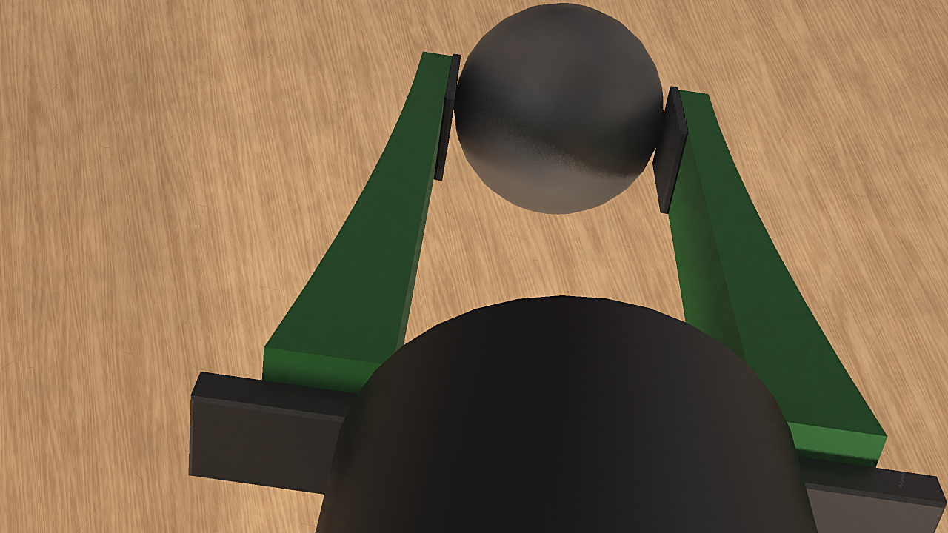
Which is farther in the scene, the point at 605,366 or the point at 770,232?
the point at 770,232

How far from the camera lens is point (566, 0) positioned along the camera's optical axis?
164.6 centimetres

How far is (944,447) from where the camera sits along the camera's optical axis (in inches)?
52.14

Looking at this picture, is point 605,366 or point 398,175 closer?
point 605,366

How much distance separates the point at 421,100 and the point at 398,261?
0.061 meters

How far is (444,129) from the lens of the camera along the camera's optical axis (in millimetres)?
237

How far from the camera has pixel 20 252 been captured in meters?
1.465

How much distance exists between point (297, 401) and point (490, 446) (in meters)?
0.041

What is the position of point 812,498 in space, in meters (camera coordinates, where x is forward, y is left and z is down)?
(0.154, -0.041, 0.028)

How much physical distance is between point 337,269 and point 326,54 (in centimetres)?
146.9

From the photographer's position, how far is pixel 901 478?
15.7cm

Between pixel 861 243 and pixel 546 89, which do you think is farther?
pixel 861 243

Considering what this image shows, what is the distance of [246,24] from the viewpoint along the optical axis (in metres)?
1.635

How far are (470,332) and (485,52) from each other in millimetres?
119

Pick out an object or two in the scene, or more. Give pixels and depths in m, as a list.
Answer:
- ball (558, 108): 0.237 m

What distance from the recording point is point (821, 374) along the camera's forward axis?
167 mm

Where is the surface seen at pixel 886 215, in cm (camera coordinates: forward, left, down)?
(147.1, -48.1, -6.0)

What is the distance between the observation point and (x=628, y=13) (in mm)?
1633
